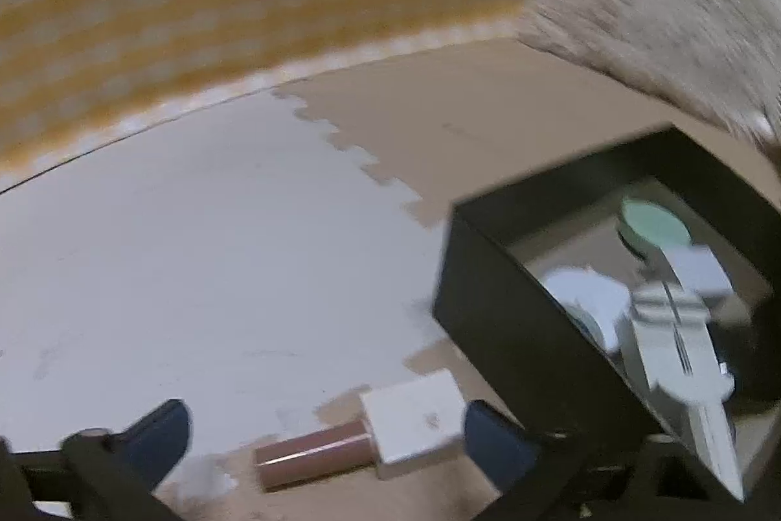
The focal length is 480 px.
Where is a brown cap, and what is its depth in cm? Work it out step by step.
Pixel: (340, 448)
Edge pixels: (257, 472), (371, 439)
Size in the image = sqrt((371 - 257)^2 + (472 - 439)^2) = 119 px
Real size: about 4.4 cm
Distance from the camera = focal length * real size / size in the image = 480 * 4.4 / 119 = 17.7 cm
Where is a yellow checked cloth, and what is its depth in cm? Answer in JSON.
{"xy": [56, 15], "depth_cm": 24.8}
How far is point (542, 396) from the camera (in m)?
0.171
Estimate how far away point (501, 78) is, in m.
0.411
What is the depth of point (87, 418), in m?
0.200
